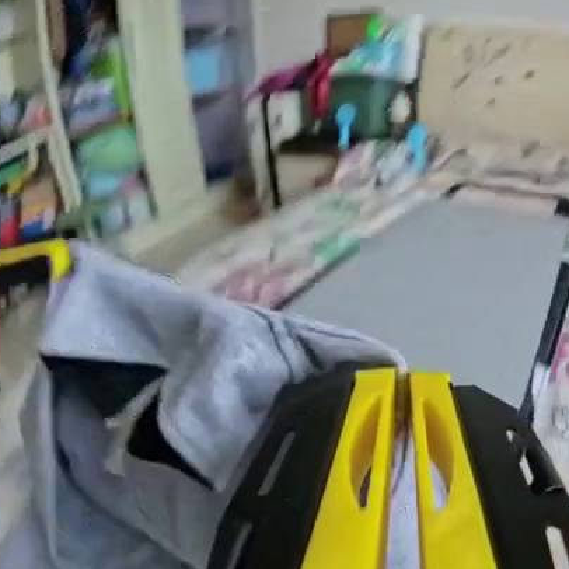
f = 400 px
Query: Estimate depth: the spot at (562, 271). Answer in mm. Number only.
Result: 731
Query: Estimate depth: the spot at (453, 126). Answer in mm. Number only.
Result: 1863
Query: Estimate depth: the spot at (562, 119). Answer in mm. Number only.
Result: 1480
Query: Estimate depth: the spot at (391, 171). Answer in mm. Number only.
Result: 1525
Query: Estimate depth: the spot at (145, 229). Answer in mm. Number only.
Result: 2677
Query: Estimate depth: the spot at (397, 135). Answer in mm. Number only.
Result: 1818
